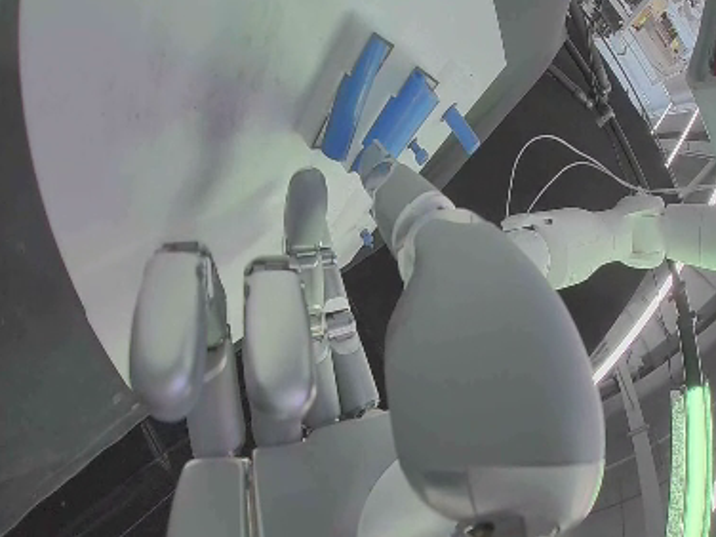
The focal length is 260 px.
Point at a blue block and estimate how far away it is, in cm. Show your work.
Location: (357, 94)
Endpoints: (329, 155), (378, 35)
Size in pixels = sqrt((378 - 329)**2 + (155 - 35)**2) = 130 px
True size ~ 5.1 cm
Depth = focal length * true size / size in pixels = 260 * 5.1 / 130 = 10.2 cm
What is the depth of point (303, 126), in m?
0.121
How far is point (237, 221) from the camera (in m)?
0.136
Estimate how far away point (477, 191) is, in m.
0.711
